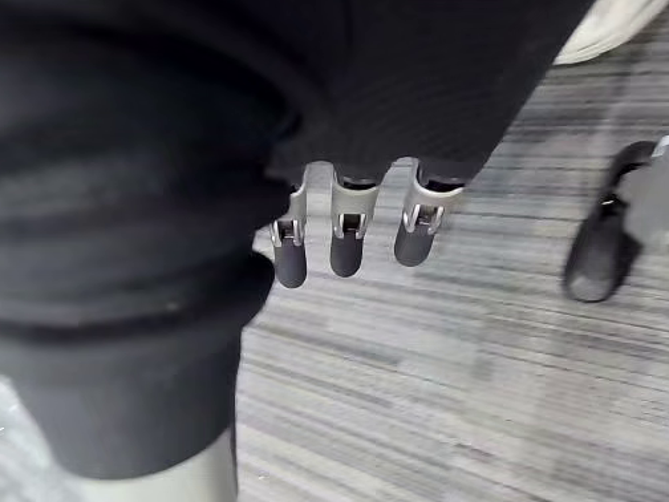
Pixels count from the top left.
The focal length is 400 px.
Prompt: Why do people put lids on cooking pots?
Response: A lid keeps heat and steam in, so food cooks faster.

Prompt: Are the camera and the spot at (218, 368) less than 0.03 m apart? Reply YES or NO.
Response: NO

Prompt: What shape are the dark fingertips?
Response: Elongated with rounded ends

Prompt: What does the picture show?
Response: A robot's black-covered arm and three metal fingers with dark tips are seen above a grey streaked floor.

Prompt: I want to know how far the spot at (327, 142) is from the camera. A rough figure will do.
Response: Around 0.07 m

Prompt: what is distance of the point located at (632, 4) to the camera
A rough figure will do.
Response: Around 0.45 m

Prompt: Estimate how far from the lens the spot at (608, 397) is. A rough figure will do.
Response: Around 0.52 m

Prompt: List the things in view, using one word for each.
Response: Fingers, sleeve, floor

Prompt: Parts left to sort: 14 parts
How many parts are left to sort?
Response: There are 14 parts left to sort.

